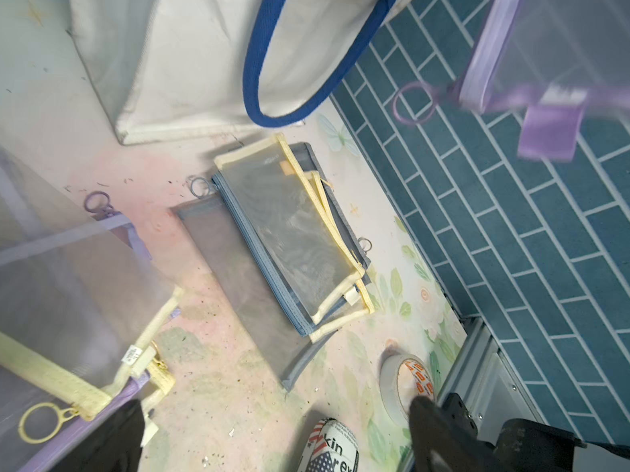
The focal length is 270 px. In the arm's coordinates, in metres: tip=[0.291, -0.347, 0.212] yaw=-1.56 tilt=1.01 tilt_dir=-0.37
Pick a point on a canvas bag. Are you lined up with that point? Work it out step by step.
Canvas bag: pixel (176, 51)
Spot straight below the gripper: (166, 390)
Gap right in the picture ≈ -0.055 m, ignoring height (the point only appears right of the landing spot because of the viewpoint)
Gap up in the picture ≈ 0.263 m
Picture right, in the arm's axes = (cos(yaw), sin(yaw)) = (cos(-1.56), sin(-1.56)) = (0.011, -1.000)
Picture up, in the arm's axes = (-sin(yaw), cos(yaw)) = (1.000, 0.011)
Move = gap right × picture right + gap up × picture up = -0.055 × (0.011, -1.000) + 0.263 × (1.000, 0.011) = (0.262, 0.058) m
Goal = tip + move = (0.291, -0.347) + (0.262, 0.058) = (0.553, -0.289) m
Length of the move = √(0.262² + 0.058²) = 0.268 m
Lined up (within 0.02 m)? 0.268 ≥ 0.02, so no
